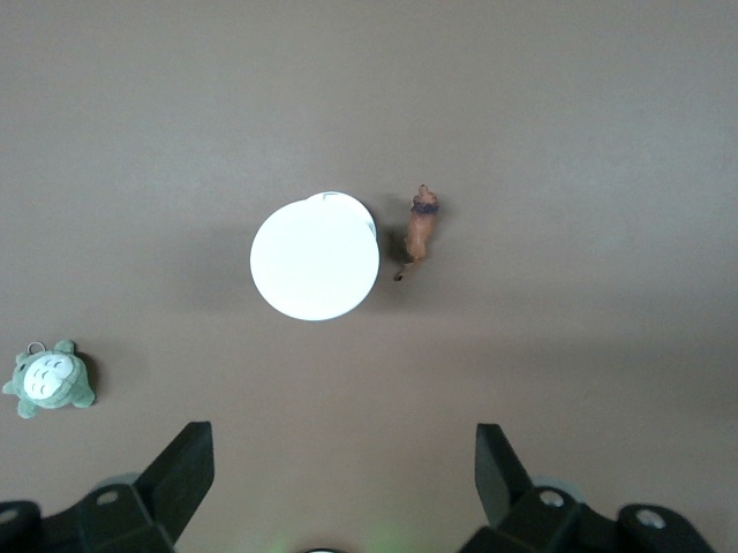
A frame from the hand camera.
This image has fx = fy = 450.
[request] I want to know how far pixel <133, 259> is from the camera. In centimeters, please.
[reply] It's roughly 62.3 cm from the lens.
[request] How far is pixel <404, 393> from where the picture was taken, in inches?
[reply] The camera is 25.5 in from pixel <404, 393>.
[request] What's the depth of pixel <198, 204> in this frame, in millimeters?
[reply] It's about 613 mm away.
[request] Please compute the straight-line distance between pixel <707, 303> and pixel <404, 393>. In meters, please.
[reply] It's about 0.453 m.
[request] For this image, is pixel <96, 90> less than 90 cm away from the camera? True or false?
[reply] true
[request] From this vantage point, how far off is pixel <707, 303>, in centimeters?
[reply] Roughly 63.4 cm from the viewpoint.
